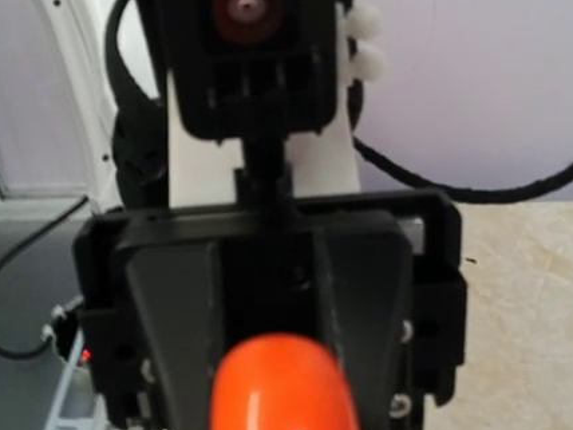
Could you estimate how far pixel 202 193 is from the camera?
0.179 meters

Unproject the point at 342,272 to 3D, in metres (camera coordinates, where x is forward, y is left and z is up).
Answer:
(0.142, -0.012, -0.012)

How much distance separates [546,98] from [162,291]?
2.078 ft

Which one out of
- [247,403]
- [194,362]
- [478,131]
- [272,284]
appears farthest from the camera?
[478,131]

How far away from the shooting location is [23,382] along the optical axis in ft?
1.799

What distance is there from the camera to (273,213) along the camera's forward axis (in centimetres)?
16.8

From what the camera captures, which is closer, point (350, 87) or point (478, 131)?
point (350, 87)

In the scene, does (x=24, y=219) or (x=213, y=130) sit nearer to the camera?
(x=213, y=130)

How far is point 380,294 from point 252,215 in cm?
4.4

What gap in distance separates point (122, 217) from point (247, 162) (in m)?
0.037

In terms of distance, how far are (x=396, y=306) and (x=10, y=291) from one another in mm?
587

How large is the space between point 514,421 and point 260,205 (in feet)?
1.309

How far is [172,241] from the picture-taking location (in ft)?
0.504

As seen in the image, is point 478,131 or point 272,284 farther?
point 478,131

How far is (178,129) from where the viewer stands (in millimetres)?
172

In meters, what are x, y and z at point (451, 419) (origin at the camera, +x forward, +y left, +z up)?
(0.499, -0.125, -0.155)

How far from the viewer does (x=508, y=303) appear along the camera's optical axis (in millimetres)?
590

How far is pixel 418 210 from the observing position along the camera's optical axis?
0.178m

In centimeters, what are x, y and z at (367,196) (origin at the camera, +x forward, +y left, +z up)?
(17.8, -2.1, 0.5)

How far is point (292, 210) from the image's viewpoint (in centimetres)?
17.0

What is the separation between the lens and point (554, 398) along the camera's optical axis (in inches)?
19.92

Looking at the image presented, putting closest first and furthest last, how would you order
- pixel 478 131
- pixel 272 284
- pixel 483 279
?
1. pixel 272 284
2. pixel 483 279
3. pixel 478 131

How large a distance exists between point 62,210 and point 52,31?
0.345 m
